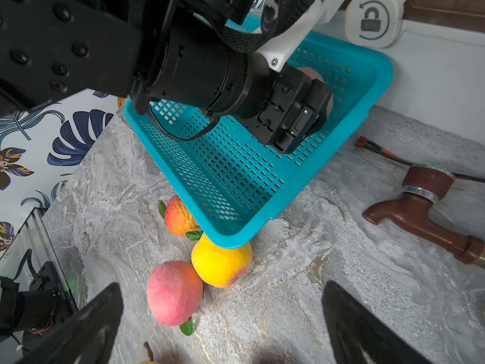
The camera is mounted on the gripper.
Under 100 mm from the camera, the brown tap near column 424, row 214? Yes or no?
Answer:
No.
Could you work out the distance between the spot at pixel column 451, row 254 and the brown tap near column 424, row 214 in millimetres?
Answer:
47
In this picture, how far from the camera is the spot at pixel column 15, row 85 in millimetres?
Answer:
86
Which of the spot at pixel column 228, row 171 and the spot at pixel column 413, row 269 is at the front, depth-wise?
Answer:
spot at pixel column 413, row 269
